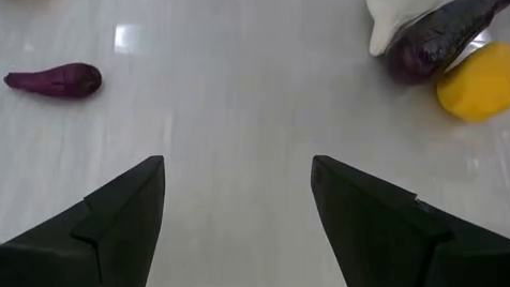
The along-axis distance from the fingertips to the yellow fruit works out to thirteen centimetres.
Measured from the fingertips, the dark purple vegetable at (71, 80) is fifteen centimetres away.
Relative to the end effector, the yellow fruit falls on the right.
